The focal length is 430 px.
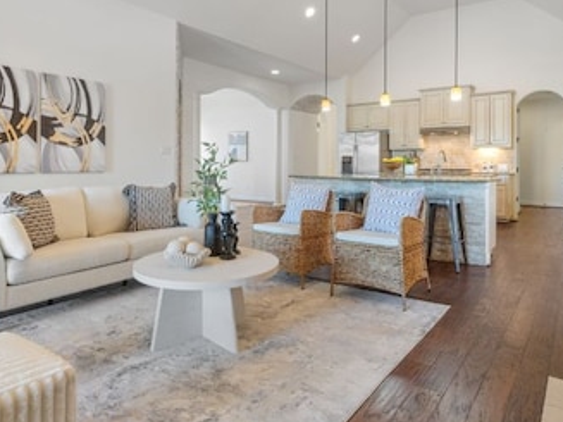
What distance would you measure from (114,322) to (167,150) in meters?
3.07

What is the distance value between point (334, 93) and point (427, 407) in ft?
25.7

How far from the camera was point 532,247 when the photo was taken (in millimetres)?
5682

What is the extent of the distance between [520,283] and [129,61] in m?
4.75

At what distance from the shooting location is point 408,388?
2219 millimetres

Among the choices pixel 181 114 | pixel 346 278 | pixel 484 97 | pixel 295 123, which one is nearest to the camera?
pixel 346 278

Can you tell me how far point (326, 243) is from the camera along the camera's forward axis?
3926mm

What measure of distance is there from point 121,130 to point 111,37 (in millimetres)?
1083

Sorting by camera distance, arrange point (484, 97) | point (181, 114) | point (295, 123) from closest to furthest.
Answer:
1. point (181, 114)
2. point (484, 97)
3. point (295, 123)

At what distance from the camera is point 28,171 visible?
4124 mm

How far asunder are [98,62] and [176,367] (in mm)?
3729

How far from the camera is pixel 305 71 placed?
832 cm

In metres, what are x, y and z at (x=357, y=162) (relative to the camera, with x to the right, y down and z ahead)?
(1.51, -1.03, 8.73)

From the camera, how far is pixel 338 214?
375cm

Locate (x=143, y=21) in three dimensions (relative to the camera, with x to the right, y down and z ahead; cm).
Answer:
(-172, -237, 500)

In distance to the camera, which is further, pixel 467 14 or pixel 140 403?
pixel 467 14

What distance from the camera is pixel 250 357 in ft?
8.06

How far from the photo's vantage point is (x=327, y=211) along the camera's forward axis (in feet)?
13.3

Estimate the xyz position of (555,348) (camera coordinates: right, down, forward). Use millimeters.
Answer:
(1601, 788, 2707)

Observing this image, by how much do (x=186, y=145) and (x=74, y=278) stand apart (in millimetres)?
4159

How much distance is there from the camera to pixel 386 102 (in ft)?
18.9

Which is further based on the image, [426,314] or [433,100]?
[433,100]

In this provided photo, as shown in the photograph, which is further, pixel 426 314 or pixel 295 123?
pixel 295 123
